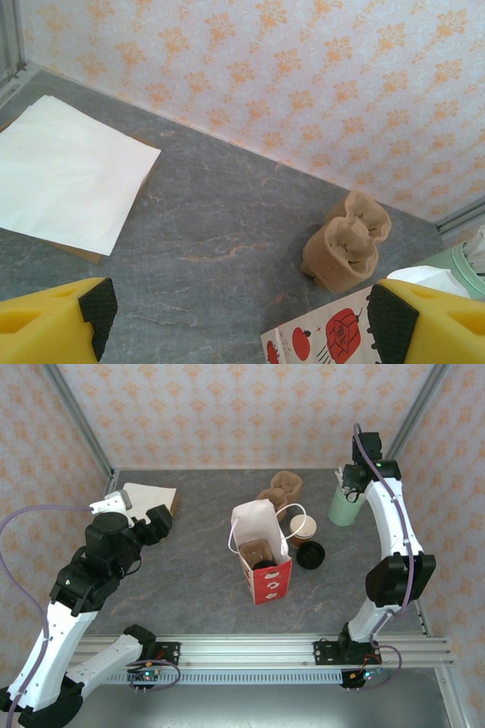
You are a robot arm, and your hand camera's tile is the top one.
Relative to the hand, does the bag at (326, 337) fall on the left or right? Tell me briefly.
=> Compared with the jaws, the bag at (326, 337) is off to the right.
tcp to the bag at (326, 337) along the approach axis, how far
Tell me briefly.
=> Looking down the gripper's axis, the fingertips are behind the bag at (326, 337) by 157mm.
